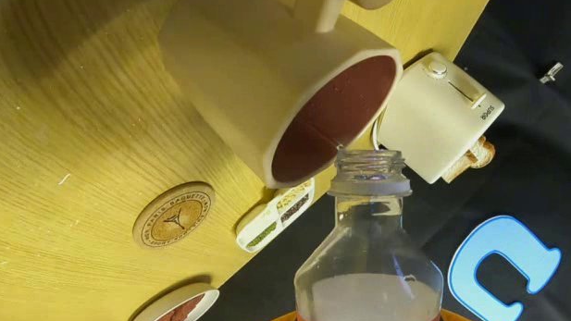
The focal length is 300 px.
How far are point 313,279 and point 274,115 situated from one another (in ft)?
0.218

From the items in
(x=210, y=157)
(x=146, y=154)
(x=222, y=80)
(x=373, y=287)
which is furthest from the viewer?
(x=210, y=157)

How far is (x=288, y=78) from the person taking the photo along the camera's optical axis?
9.2cm

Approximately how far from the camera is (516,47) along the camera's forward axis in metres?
0.720

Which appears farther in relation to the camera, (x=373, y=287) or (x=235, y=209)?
(x=235, y=209)

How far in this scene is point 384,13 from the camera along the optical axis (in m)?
0.279

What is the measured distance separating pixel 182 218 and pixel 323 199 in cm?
44.0

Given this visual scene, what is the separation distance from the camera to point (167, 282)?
13.12 inches

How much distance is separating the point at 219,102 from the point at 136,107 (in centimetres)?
8.7

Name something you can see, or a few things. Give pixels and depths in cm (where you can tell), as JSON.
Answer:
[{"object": "small labelled packet", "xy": [275, 215], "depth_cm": 43.6}, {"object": "round cork coaster", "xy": [174, 215], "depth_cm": 25.9}, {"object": "little white dish", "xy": [174, 313]}, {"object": "cream cup", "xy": [254, 73], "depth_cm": 9.9}, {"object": "clear bottle", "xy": [367, 303]}, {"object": "yellow wooden table", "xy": [52, 119]}]

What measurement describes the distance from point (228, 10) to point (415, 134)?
1.314ft

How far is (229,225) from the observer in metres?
0.374

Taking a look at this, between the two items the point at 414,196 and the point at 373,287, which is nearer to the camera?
the point at 373,287

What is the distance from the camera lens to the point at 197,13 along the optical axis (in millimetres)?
126

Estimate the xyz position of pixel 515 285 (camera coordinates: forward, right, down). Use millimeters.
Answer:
(525, 544, 355)

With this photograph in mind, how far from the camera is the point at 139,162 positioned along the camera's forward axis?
0.648 ft

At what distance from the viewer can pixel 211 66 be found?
0.115 meters

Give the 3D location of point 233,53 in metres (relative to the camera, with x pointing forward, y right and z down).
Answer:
(0.107, -0.022, -0.045)
